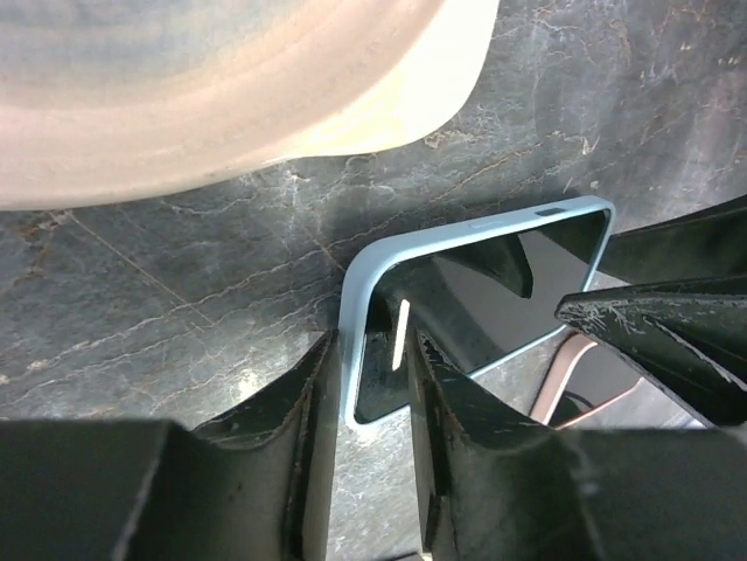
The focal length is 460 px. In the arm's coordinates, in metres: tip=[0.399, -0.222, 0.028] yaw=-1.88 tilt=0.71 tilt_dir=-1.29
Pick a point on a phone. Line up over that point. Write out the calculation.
Phone: at (481, 283)
Where the gripper would land: (370, 336)
Gap right in the image: about 0.053 m
Gap up in the image: about 0.002 m
Image right, in the arm's axes = (cos(yaw), sin(yaw)) = (cos(-1.88), sin(-1.88)) = (-0.304, -0.953)
Image up, in the arm's axes = (-sin(yaw), cos(yaw)) = (0.953, -0.304)
Move = gap right * image right + gap up * image up = 0.053 * (-0.304, -0.953) + 0.002 * (0.953, -0.304) = (-0.014, -0.051) m
New position = tip + move = (0.399, -0.222) + (-0.014, -0.051) = (0.385, -0.273) m
Length of the move = sqrt((-0.014)^2 + (-0.051)^2) = 0.053 m
Lined up before the move (within 0.02 m)? 0.053 >= 0.02, so no
